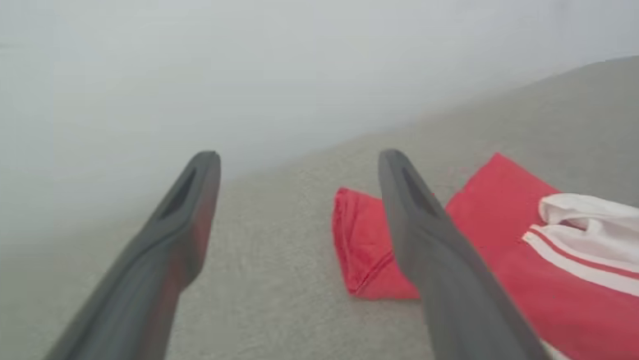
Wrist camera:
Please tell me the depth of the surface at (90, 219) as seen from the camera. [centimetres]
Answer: Depth: 59 cm.
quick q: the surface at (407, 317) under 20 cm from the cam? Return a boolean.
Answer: False
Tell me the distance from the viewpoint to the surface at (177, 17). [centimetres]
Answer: 48 cm or so.
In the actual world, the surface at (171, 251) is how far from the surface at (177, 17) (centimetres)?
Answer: Around 48 cm, point to point.
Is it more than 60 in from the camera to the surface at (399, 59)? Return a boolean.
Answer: False
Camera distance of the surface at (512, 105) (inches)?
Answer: 19 in, roughly.
